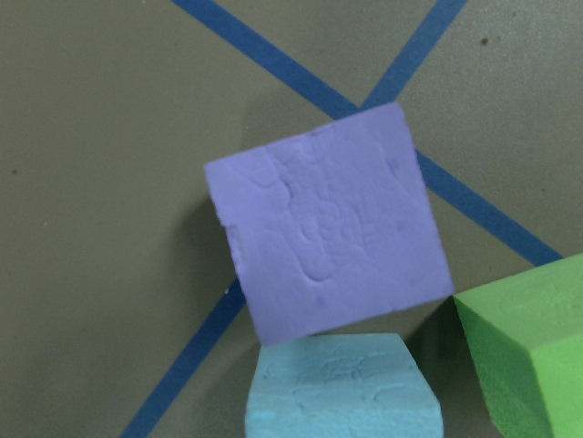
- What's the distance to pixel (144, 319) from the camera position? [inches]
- I'd estimate 7.3 inches.
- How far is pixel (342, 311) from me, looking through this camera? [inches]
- Roughly 4.9 inches from the viewpoint.
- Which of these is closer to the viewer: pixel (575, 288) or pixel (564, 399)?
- It's pixel (564, 399).
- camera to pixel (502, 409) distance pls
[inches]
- About 6.4 inches from the camera.
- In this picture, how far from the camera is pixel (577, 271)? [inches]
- It's 6.4 inches away.
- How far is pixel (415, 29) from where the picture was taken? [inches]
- That's 6.8 inches.
